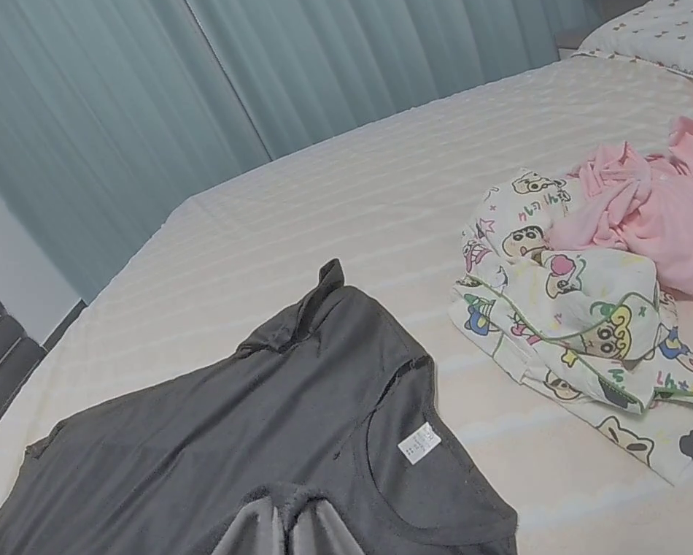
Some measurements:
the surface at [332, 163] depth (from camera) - 104 cm.
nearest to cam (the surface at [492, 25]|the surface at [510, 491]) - The surface at [510, 491].
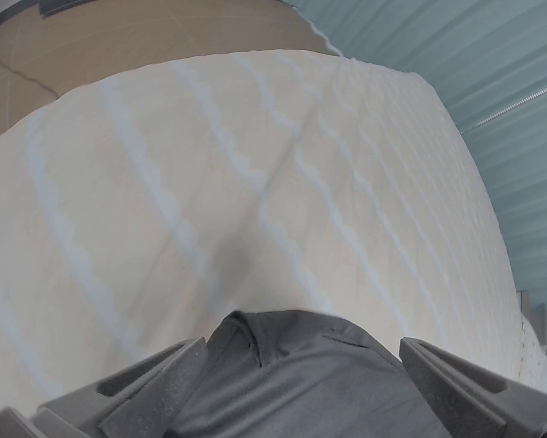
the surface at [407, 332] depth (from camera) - 23 cm.
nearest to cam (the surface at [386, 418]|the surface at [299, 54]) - The surface at [386, 418].
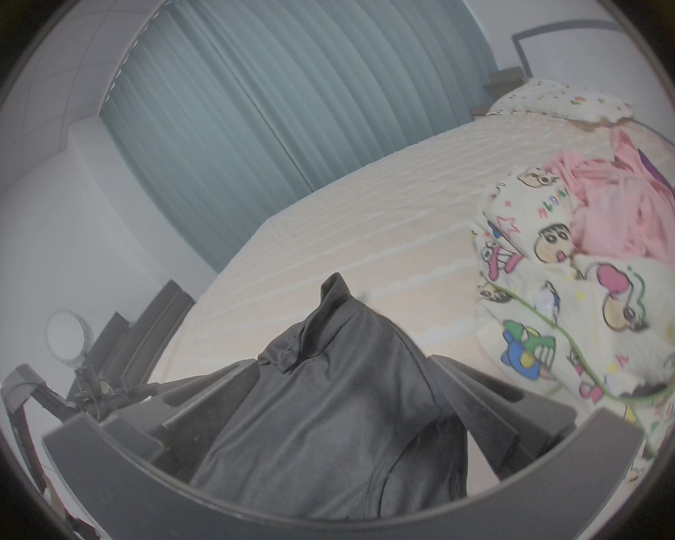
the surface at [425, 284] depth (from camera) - 21 cm.
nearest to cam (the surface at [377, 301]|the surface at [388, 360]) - The surface at [388, 360].
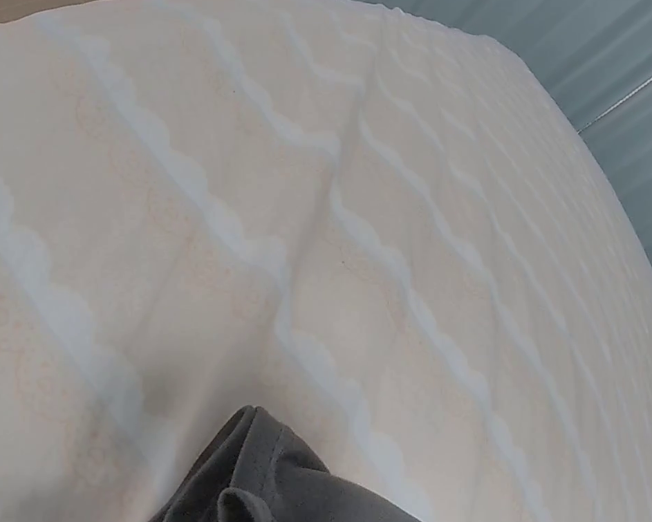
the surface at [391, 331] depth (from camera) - 18 cm.
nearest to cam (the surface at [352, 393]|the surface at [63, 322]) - The surface at [63, 322].
